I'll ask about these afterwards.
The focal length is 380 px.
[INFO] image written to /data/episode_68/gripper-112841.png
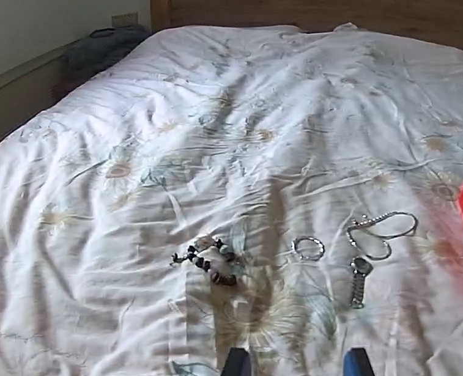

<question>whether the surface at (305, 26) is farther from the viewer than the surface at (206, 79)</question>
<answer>Yep</answer>
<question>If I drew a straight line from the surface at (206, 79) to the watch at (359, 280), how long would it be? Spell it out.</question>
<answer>Thirty-five inches</answer>
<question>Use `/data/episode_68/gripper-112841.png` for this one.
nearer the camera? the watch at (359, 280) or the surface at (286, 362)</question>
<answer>The surface at (286, 362)</answer>
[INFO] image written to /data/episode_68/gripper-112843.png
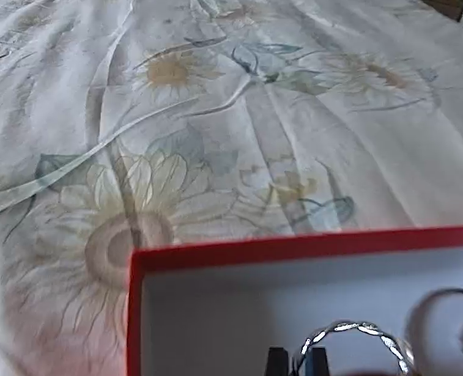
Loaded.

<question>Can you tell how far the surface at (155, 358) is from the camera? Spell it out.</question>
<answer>Six inches</answer>
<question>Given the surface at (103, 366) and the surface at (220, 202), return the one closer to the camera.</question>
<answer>The surface at (103, 366)</answer>
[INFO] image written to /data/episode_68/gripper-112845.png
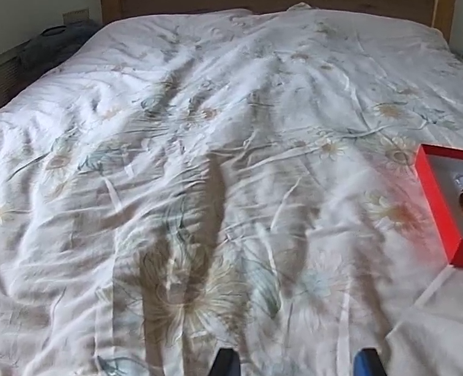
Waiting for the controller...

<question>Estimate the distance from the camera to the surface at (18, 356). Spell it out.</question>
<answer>Eleven inches</answer>
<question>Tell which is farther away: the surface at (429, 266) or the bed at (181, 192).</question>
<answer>The bed at (181, 192)</answer>
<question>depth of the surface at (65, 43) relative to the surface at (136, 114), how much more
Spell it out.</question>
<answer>Forty-one inches</answer>
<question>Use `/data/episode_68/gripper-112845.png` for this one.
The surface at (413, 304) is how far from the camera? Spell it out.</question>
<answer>Twelve inches</answer>
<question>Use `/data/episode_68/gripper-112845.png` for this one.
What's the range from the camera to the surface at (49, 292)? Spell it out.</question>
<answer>Thirteen inches</answer>
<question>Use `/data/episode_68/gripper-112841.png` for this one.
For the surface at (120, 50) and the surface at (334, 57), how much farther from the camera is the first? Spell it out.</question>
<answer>Twenty inches</answer>
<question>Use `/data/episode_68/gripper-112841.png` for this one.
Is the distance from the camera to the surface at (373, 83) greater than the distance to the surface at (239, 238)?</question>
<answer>Yep</answer>
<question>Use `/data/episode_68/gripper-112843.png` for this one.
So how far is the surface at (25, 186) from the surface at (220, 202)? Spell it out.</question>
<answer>Five inches</answer>
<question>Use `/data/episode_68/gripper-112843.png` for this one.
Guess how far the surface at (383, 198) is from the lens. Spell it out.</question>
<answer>Eight inches</answer>
